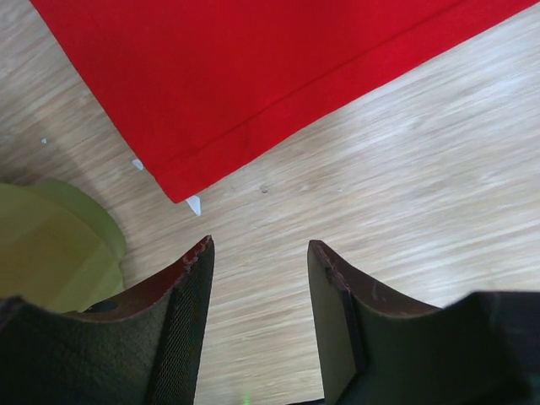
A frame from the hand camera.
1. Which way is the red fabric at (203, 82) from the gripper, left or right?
left
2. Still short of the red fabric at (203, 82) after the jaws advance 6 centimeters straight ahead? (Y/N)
Y
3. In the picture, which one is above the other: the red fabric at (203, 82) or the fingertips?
the red fabric at (203, 82)
